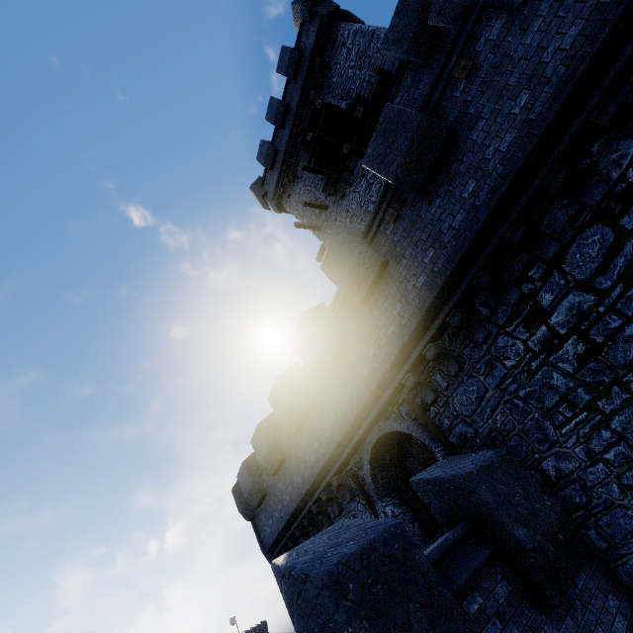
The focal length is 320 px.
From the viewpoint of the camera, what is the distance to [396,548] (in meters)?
3.81

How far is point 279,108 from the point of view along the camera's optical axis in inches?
752

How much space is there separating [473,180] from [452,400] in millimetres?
4729

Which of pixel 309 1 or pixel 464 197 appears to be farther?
pixel 309 1

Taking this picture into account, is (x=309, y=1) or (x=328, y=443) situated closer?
(x=328, y=443)

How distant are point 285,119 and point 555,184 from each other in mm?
18113

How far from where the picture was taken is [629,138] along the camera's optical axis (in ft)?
15.6

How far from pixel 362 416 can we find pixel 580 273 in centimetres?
610

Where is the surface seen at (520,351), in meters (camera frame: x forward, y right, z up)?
(6.12, 3.95, -0.68)

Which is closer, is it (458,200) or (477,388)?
(458,200)

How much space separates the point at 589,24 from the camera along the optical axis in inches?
184

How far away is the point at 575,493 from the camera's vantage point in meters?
5.57

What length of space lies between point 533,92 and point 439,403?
630cm

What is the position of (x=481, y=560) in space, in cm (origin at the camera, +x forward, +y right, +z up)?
(451, 235, -347)

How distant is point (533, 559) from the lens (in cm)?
441

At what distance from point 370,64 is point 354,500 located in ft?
59.2

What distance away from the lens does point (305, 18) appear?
17.0 m

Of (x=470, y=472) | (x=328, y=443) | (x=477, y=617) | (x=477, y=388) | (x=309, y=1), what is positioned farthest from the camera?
(x=309, y=1)

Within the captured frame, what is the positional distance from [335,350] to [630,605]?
7077mm

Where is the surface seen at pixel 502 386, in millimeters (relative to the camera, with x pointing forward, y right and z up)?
(6426, 3785, -1416)

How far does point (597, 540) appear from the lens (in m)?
5.36

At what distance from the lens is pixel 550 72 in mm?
5098

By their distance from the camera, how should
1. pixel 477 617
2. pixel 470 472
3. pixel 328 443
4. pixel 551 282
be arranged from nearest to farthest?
pixel 477 617
pixel 470 472
pixel 551 282
pixel 328 443
